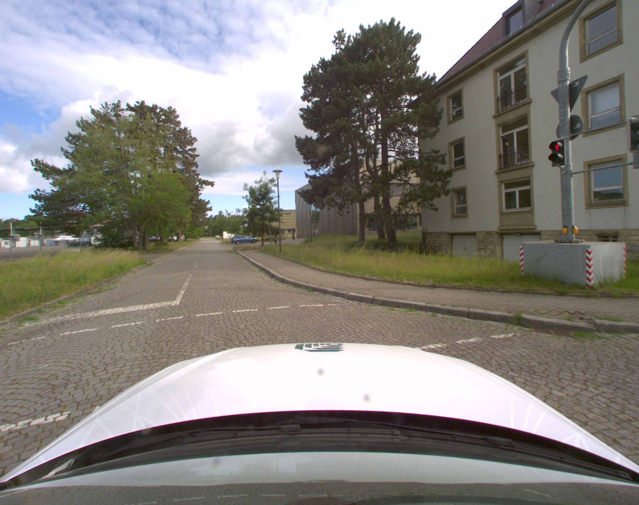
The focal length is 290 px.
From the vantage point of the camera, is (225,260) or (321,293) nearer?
(321,293)

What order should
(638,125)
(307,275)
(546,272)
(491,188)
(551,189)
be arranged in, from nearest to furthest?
(638,125) → (546,272) → (307,275) → (551,189) → (491,188)

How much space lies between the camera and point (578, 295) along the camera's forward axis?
618 centimetres

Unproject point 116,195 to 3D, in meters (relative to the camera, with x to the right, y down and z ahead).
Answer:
(-22.07, -6.12, 31.23)

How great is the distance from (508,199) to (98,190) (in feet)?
111

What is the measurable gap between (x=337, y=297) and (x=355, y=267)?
285 centimetres

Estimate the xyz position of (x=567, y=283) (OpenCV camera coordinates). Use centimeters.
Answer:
(546, 66, 665)

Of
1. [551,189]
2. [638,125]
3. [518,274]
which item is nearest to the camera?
[638,125]

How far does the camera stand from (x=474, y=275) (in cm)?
773

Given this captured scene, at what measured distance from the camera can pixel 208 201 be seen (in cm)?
6685

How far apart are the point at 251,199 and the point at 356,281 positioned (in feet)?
78.9

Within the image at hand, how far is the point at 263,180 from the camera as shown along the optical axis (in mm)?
30300

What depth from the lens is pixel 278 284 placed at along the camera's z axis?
31.2 feet

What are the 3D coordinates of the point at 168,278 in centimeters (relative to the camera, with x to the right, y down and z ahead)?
(-562, 94, 1095)

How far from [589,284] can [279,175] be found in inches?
632

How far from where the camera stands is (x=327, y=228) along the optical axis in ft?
150

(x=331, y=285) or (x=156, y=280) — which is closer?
(x=331, y=285)

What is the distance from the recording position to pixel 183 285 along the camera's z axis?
9.27 metres

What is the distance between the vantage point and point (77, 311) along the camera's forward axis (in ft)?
21.9

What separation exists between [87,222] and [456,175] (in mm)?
33158

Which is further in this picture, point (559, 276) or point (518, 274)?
point (518, 274)

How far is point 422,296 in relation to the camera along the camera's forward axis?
693cm

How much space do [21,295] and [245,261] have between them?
11309 mm
